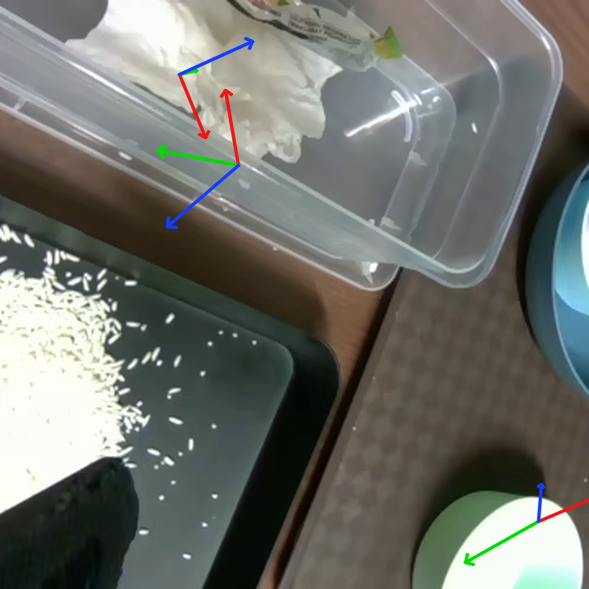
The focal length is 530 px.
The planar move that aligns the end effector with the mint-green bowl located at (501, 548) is 9.2 cm to the right and 25.4 cm down.
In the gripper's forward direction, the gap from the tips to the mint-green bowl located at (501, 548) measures 18.7 cm.
